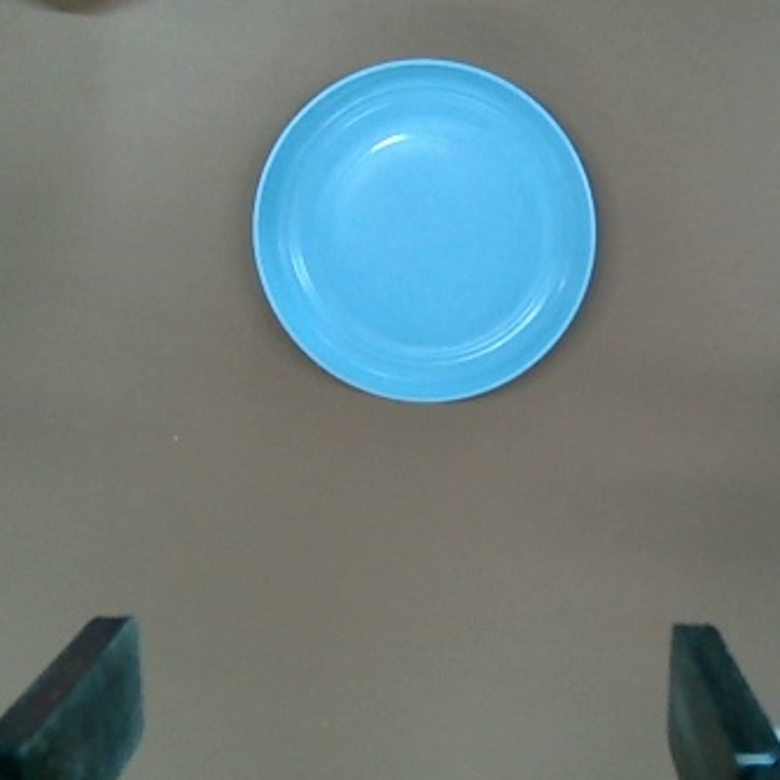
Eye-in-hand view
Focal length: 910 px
> What is the distance that the fingertips are from the blue plate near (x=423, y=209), in mm?
399
